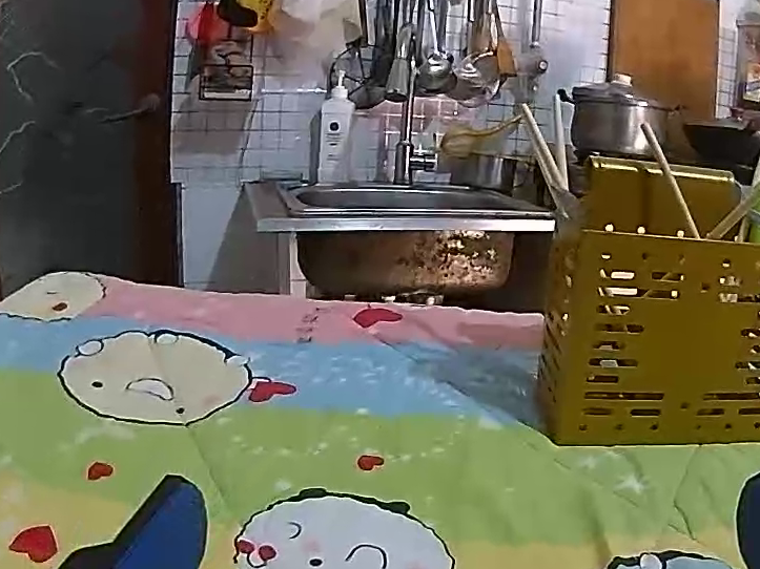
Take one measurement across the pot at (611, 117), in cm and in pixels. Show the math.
Physical size ≈ 22.6 cm
Opposite edges: (573, 115), (666, 118)
Size in pixels = √((666 − 573)² + (118 − 115)²) = 93 px
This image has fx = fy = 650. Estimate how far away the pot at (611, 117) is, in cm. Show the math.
Distance = focal length × physical size ÷ size in pixels = 650 × 22.6 ÷ 93 = 158.0 cm
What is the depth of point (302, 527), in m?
0.276
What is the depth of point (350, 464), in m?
0.333
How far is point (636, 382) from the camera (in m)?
0.372
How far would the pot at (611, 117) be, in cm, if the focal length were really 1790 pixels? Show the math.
Distance = focal length × physical size ÷ size in pixels = 1790 × 22.6 ÷ 93 = 435.0 cm
